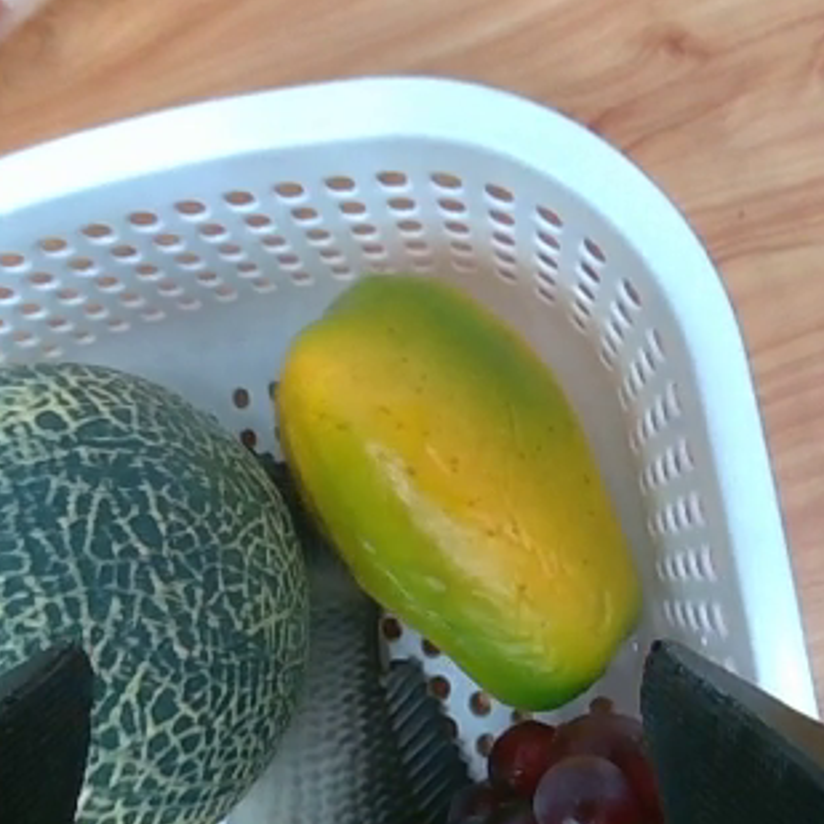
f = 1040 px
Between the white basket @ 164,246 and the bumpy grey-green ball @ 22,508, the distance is three inches.
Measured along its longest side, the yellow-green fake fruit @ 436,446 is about four inches.
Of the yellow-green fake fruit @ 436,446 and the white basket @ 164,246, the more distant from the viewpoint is the white basket.
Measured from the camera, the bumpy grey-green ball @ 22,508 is seven inches away.
